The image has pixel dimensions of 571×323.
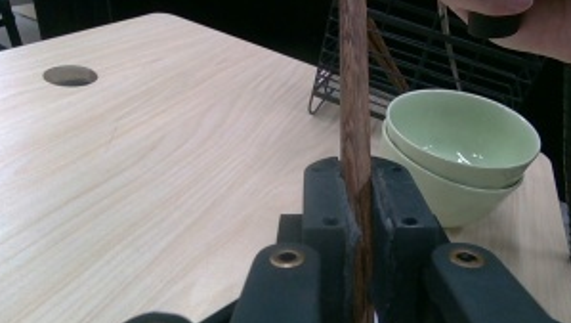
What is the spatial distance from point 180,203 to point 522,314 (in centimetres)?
28.7

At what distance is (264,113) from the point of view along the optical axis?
45.6 centimetres

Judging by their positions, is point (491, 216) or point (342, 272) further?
point (491, 216)

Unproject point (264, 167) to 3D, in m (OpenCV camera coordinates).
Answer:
(-0.018, 0.005, 0.376)

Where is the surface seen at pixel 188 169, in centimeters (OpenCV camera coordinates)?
(-8.1, 0.6, 35.5)

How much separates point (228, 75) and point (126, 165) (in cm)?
21.3

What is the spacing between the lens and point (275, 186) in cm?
35.7

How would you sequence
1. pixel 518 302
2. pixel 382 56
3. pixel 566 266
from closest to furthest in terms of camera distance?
pixel 518 302
pixel 566 266
pixel 382 56

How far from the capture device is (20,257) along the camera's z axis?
0.847 ft

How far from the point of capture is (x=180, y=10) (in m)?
1.380

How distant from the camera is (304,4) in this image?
1.156 m

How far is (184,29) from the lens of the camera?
0.616 metres

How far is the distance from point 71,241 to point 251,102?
25.1 cm

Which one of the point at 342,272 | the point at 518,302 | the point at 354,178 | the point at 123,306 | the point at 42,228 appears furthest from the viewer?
the point at 42,228

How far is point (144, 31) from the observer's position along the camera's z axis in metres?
0.577

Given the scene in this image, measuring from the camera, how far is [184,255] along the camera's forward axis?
28.1 centimetres

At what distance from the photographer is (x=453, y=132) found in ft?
1.241

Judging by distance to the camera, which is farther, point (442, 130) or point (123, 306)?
point (442, 130)

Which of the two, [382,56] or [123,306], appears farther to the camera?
[382,56]

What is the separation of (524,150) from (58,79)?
0.443 metres

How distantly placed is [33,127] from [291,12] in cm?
94.3

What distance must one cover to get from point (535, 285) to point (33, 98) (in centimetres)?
46.8

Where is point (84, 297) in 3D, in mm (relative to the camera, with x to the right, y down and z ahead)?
(-114, 78, 243)
